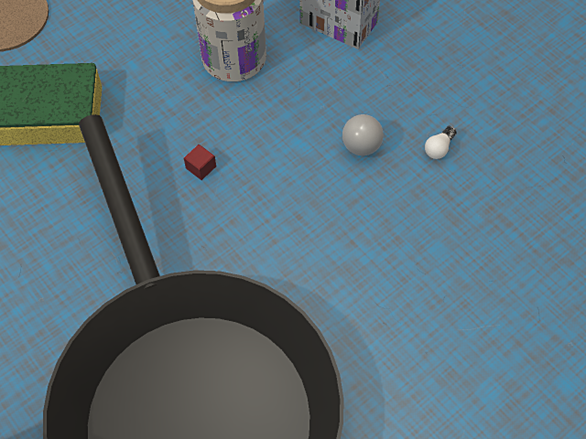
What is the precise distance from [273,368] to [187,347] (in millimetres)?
78

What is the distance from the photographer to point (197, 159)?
873 mm

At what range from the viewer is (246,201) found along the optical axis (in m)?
0.88

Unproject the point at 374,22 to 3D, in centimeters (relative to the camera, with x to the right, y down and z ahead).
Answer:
(8.7, -21.0, 97.3)

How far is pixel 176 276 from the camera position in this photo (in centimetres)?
78.7

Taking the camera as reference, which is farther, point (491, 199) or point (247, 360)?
point (491, 199)

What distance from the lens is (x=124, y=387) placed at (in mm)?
781

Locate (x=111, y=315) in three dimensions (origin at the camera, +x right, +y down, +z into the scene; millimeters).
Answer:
(-155, 82, 780)

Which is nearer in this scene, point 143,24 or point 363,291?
point 363,291

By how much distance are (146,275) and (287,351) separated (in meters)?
0.14

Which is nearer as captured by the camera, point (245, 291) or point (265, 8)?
point (245, 291)

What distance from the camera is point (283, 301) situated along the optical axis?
2.547 feet

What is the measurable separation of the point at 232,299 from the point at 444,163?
255mm

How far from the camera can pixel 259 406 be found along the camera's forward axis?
0.77m

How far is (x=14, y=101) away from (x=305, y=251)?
0.32 m

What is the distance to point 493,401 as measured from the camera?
77.5 cm

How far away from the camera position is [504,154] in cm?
89.8
